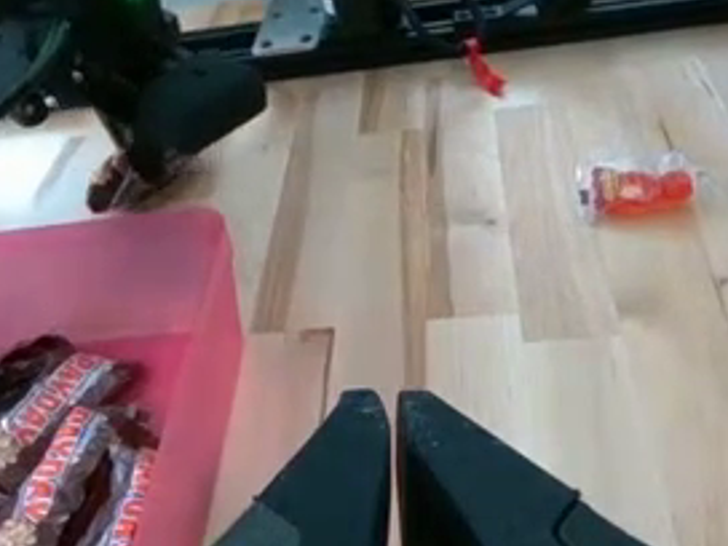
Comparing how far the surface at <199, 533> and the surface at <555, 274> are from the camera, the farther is the surface at <555, 274>.
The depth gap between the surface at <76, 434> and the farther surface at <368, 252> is 115 millimeters.
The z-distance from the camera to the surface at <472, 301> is 422 millimeters.
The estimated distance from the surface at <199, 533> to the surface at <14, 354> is 140 millimeters.
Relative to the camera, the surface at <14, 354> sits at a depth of 402 millimeters.
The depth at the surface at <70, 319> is 436 millimeters.
